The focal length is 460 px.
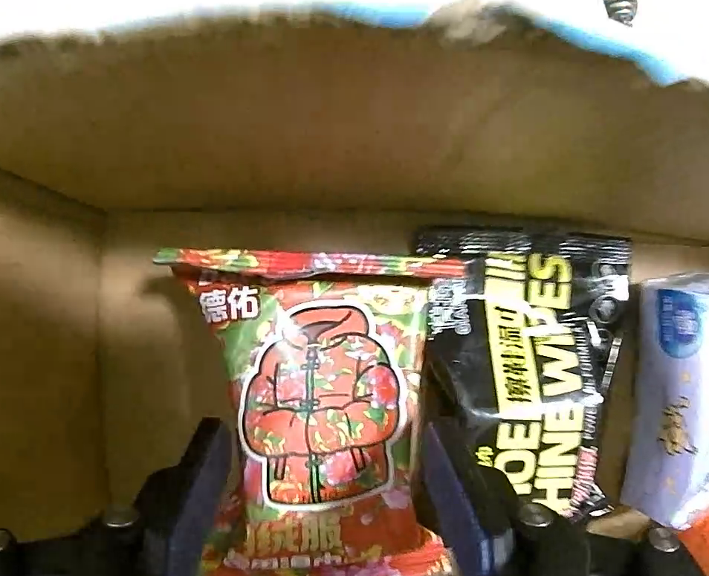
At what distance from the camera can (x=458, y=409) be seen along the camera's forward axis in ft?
0.450

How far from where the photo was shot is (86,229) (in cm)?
12.8

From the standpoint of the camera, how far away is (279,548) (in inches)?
4.36

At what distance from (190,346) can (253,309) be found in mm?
41

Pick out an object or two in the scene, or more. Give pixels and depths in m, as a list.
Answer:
- red flowered packet (322,420): 0.115 m
- blue tissue pack (701,390): 0.116 m

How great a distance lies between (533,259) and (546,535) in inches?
3.94

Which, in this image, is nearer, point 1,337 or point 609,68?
point 609,68

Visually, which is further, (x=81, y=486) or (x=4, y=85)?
(x=81, y=486)

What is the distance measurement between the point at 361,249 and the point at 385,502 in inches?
3.13

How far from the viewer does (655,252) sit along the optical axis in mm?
161

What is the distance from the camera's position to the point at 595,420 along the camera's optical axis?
5.42 inches

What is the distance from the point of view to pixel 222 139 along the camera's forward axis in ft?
0.266

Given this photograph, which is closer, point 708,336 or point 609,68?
point 609,68

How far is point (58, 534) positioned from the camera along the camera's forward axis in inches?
4.03

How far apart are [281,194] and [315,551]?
0.102 metres

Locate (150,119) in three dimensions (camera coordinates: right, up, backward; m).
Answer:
(-0.035, 0.030, -0.069)

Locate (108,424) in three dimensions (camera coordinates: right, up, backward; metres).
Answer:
(-0.087, -0.048, -0.139)

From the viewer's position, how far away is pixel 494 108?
66 millimetres
